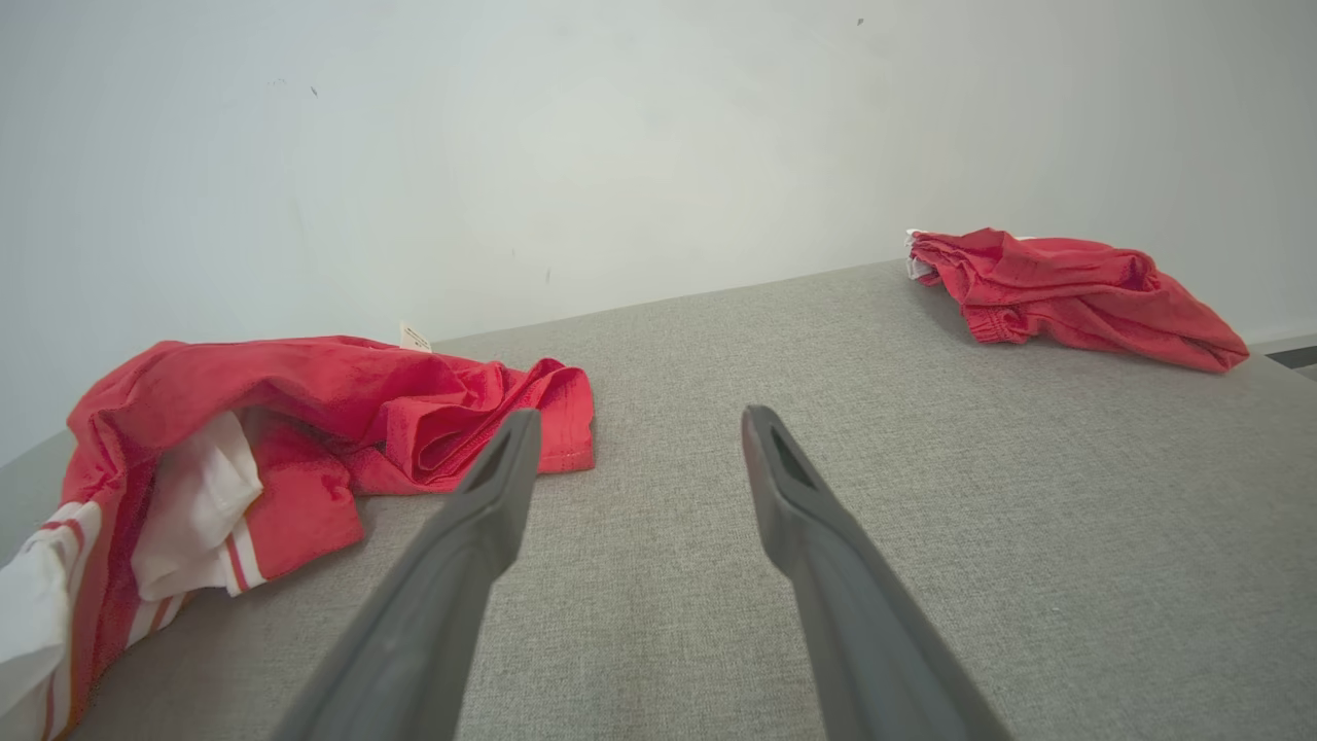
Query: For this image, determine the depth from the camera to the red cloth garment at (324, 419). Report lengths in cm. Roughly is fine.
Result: I'd say 27 centimetres.
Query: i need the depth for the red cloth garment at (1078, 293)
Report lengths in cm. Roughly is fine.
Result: 27 centimetres.
